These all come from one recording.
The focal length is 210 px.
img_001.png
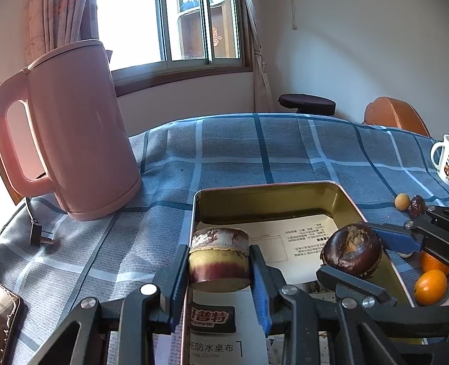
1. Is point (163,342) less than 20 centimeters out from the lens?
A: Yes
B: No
A
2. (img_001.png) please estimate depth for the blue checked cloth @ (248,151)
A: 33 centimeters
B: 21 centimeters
A
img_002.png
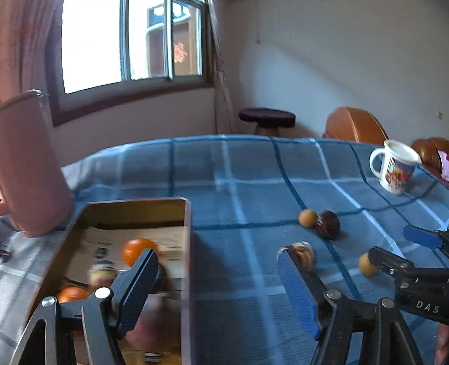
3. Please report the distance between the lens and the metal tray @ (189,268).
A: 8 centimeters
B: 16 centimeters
B
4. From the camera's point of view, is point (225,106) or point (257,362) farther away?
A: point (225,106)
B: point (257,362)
A
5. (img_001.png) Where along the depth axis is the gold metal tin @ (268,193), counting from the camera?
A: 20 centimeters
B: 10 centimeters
A
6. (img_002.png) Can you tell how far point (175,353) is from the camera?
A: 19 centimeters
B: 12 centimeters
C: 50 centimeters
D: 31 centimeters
B
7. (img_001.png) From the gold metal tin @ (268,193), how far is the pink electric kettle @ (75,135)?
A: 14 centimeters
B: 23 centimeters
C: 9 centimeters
B
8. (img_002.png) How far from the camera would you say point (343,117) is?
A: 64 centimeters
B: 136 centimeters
B
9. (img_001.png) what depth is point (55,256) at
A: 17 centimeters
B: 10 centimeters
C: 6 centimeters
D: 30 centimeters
A
